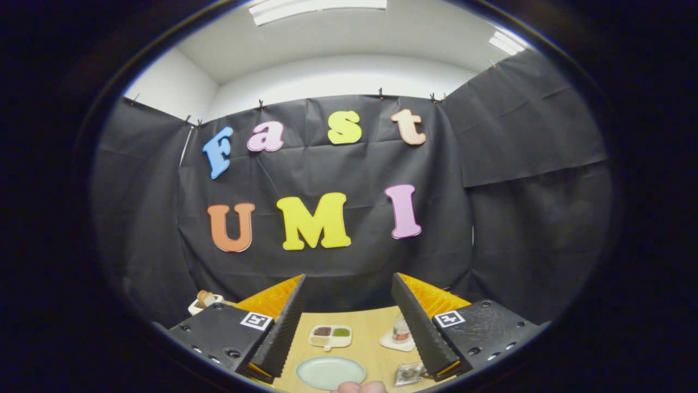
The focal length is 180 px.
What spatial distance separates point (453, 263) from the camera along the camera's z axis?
0.804 m

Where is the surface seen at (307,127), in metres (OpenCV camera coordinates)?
(-0.236, -0.423, 0.808)

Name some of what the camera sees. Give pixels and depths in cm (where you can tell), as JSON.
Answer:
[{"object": "white saucer", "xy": [389, 343]}, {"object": "pale green plate", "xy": [330, 372]}, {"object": "wooden table", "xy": [371, 328], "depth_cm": 51.3}, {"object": "divided white dish", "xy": [330, 335]}]

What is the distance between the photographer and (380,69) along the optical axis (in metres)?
0.884

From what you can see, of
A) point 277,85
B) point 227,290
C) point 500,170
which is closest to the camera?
point 500,170

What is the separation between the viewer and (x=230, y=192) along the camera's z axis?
2.445 feet

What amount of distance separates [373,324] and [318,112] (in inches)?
47.04

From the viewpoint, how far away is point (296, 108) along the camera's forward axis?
0.806 m

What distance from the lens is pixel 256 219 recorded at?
0.757 meters

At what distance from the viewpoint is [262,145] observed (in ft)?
2.547

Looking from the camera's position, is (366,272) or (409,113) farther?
(409,113)

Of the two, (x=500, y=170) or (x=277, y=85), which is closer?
(x=500, y=170)

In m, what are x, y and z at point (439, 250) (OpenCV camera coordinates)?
(0.461, 0.312, 0.828)

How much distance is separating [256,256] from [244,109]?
0.989 metres

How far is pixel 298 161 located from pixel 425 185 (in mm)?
645

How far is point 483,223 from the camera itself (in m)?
0.731

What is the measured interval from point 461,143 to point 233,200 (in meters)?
1.294

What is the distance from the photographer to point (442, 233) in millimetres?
833
